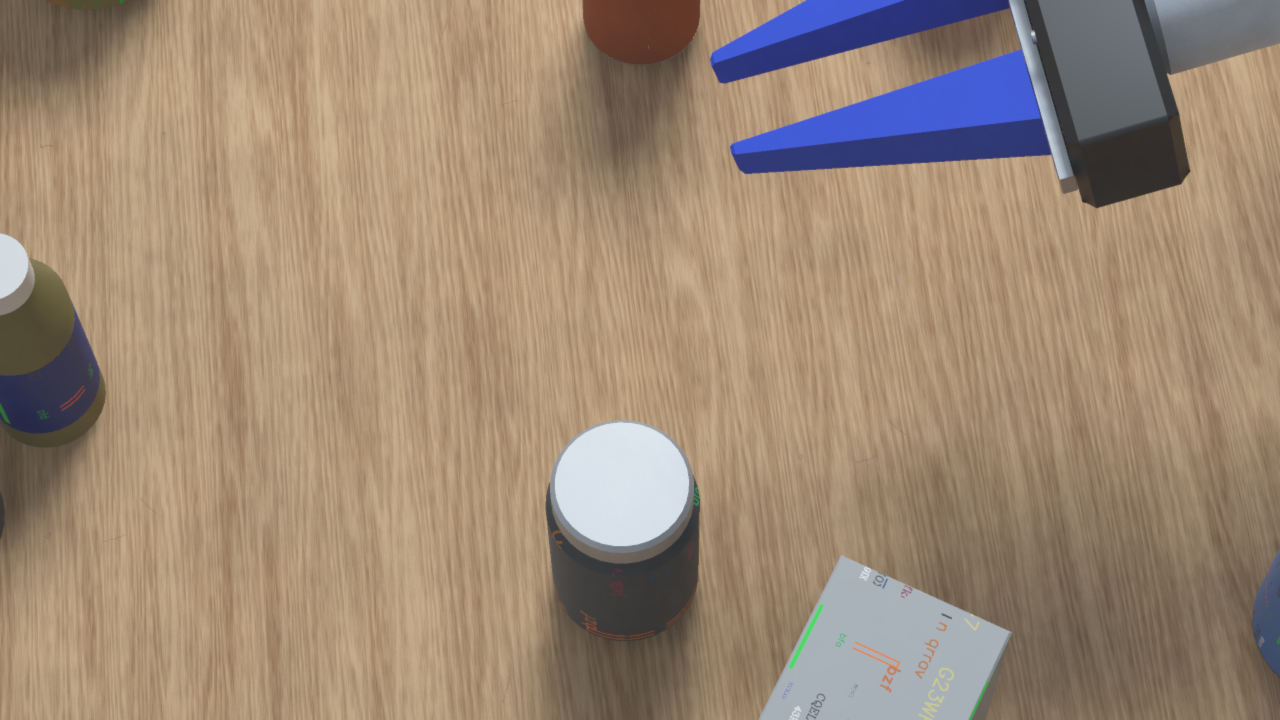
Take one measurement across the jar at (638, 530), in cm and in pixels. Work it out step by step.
Physical span ≈ 5.8 cm
Opposite edges: (548, 530), (698, 530)
Apparent span = 698 - 548 = 150 px
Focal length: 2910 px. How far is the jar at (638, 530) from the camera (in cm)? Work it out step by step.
Depth = focal length × physical span / apparent span = 2910 × 5.8 / 150 = 112.5 cm
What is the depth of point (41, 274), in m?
1.16
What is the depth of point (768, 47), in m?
1.06
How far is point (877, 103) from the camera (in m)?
1.04
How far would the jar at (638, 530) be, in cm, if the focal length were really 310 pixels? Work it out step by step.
Depth = focal length × physical span / apparent span = 310 × 5.8 / 150 = 12.0 cm
